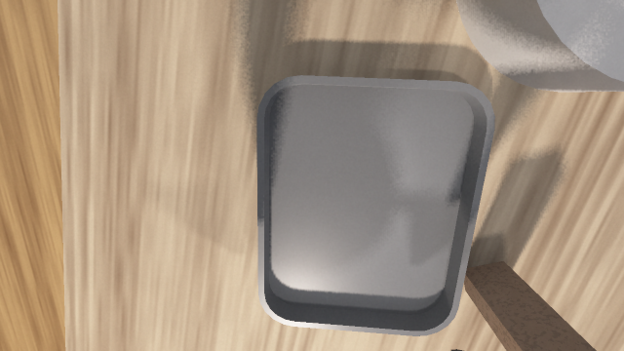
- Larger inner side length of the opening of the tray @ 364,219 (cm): 13
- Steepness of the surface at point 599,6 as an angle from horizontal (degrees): 0
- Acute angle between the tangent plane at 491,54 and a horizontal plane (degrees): 90
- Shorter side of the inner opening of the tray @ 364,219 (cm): 10
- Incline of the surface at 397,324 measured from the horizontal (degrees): 90
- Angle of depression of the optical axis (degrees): 74
